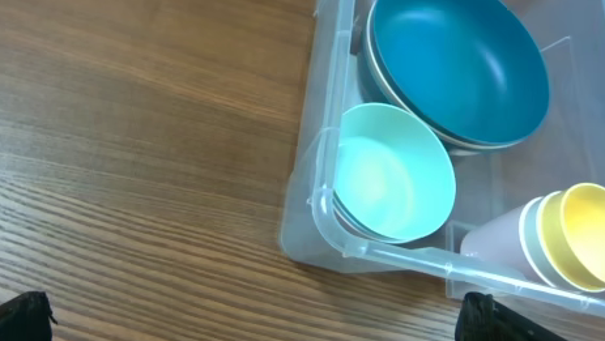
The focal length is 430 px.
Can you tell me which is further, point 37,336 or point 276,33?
point 276,33

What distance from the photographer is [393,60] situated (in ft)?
1.476

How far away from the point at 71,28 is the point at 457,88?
39.8 cm

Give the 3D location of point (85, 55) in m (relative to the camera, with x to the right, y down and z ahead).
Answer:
(-0.199, -0.105, 0.367)

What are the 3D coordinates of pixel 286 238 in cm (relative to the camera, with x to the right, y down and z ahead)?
(-1.4, 5.7, 35.8)

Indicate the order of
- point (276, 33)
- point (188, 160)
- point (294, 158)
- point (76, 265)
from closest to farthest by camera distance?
1. point (76, 265)
2. point (188, 160)
3. point (294, 158)
4. point (276, 33)

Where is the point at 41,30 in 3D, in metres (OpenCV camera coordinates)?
(-0.238, -0.128, 0.360)

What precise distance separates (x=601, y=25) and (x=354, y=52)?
0.789 ft

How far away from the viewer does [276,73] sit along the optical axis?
433 millimetres

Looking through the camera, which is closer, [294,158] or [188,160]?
[188,160]

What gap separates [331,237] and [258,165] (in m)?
0.151

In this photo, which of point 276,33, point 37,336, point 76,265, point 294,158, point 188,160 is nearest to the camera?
point 37,336

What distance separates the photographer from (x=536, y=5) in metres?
0.519

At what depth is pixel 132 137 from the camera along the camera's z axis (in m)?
0.356

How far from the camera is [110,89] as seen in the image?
364 mm

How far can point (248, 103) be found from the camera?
0.409 metres

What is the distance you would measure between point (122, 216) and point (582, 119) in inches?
17.08

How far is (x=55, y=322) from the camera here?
0.288 m

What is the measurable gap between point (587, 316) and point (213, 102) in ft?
1.419

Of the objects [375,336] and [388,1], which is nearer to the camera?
[375,336]

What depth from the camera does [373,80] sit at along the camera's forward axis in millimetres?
401

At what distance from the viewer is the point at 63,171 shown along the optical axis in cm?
32.5

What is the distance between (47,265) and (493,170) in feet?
1.459
